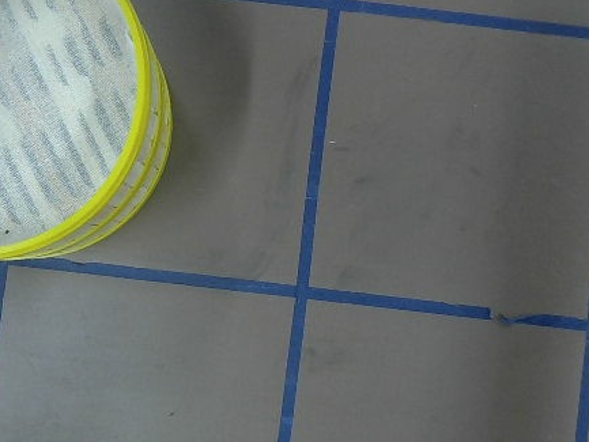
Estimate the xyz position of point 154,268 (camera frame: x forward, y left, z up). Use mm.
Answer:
(503, 114, -39)

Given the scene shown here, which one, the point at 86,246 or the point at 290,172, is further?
the point at 290,172

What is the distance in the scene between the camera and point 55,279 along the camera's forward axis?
1.632 ft

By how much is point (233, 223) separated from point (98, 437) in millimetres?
203

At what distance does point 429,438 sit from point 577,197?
0.752 feet

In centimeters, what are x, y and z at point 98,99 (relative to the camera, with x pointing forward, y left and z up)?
(41.9, 13.2, 8.2)

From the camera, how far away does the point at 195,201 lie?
1.666ft

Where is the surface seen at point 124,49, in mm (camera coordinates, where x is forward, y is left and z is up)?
(420, 115, 116)

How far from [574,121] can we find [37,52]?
419 millimetres

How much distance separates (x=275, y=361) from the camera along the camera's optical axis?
50.5cm

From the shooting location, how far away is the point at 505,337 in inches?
20.34

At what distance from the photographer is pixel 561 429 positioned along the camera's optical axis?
516mm

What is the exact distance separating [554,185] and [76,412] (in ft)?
1.403

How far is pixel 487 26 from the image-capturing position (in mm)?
529

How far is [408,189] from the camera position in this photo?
519 mm

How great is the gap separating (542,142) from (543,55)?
0.072 m

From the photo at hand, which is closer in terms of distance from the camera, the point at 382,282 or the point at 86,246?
the point at 86,246

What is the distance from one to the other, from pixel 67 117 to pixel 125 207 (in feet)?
0.250

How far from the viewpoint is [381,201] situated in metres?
0.517

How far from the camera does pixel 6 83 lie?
41.7 cm
